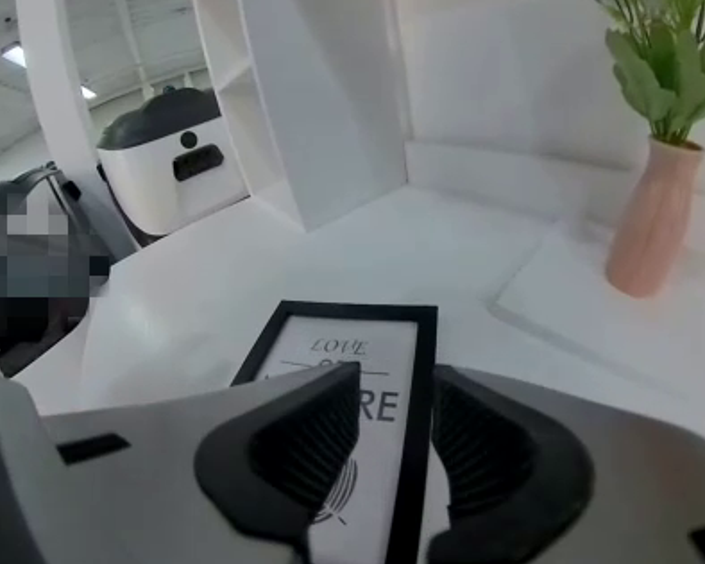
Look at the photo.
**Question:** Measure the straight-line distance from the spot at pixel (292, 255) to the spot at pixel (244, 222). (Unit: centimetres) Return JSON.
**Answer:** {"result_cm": 19.6}

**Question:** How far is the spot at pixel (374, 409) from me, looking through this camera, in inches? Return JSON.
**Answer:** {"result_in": 7.2}

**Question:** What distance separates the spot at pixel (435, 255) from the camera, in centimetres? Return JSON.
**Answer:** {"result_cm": 29.6}

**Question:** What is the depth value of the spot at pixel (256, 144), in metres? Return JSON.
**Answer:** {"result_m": 0.543}

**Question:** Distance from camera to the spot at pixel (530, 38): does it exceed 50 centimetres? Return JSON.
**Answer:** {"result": false}

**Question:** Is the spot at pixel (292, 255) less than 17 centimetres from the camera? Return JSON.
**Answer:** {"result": false}

